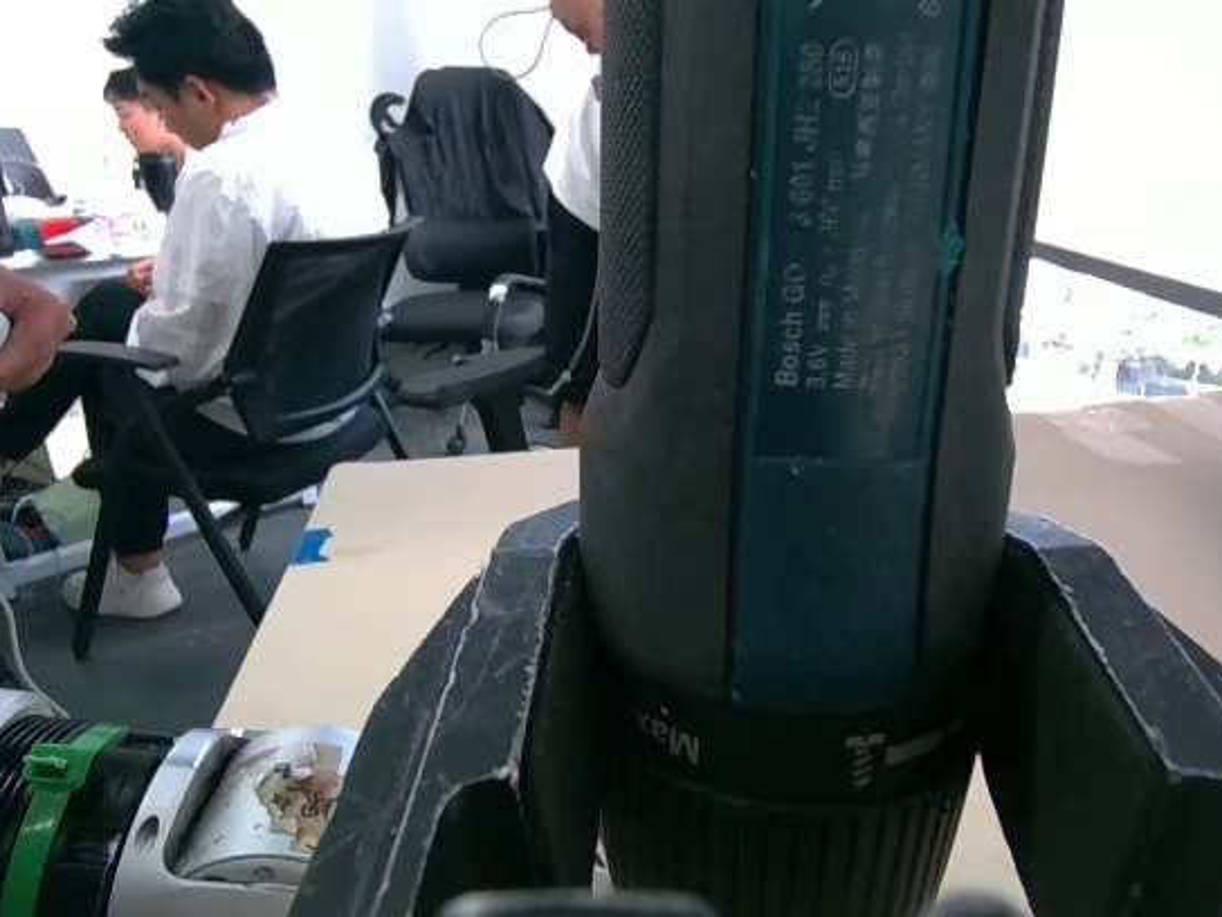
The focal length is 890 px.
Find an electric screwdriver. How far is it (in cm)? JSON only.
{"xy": [827, 115], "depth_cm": 5.8}
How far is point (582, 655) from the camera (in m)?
0.074
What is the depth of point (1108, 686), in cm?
6.1
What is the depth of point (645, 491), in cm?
6.7
